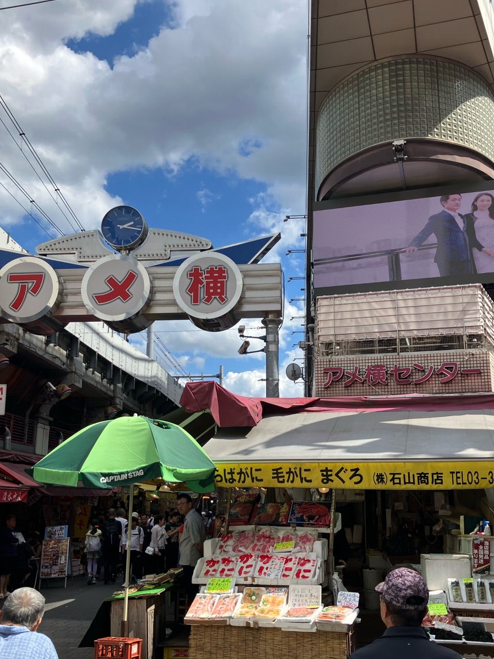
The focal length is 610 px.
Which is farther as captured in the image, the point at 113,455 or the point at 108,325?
the point at 108,325

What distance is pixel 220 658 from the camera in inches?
274

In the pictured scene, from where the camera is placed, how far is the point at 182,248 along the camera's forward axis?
15.7m

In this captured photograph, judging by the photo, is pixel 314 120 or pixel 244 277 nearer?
pixel 244 277

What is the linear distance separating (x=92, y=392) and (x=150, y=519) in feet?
24.1

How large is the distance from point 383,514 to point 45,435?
1258 cm

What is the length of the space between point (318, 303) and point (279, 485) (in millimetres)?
5656

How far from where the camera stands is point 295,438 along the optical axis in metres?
9.03

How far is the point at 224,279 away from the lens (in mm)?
14904

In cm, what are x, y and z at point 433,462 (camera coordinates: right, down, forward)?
(235, 168, 753)

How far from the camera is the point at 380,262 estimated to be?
17913 mm

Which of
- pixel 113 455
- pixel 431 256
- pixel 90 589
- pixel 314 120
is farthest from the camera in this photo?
pixel 314 120

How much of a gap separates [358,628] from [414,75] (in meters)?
15.7

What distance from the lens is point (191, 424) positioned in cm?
1122

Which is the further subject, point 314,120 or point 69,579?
point 314,120

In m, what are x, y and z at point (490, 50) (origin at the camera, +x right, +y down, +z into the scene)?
(7.19, -8.23, 18.24)

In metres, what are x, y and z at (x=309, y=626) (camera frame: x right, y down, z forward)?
(0.70, 3.31, 6.58)

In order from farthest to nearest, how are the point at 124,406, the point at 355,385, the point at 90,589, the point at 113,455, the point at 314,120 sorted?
the point at 124,406
the point at 314,120
the point at 90,589
the point at 355,385
the point at 113,455

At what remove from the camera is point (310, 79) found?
66.5ft

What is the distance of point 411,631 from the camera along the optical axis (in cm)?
262

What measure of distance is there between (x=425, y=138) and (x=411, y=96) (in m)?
1.59

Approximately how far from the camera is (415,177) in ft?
60.6

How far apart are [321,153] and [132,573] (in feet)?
47.8
